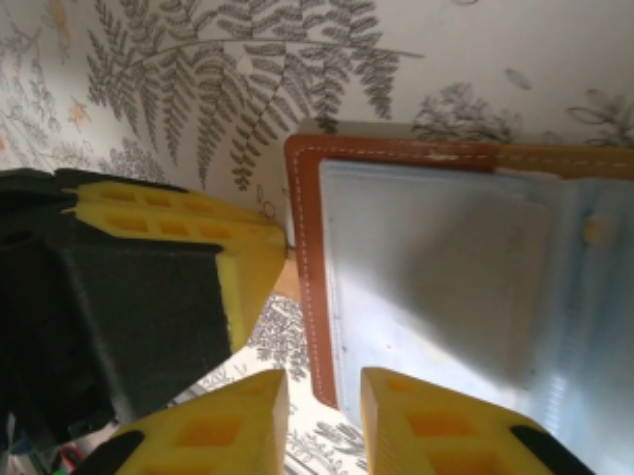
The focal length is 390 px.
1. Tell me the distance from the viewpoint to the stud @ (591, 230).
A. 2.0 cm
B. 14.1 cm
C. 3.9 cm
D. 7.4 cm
D
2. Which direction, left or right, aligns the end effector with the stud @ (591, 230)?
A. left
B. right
B
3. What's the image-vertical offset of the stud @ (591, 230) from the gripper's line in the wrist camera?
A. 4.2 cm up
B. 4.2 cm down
A
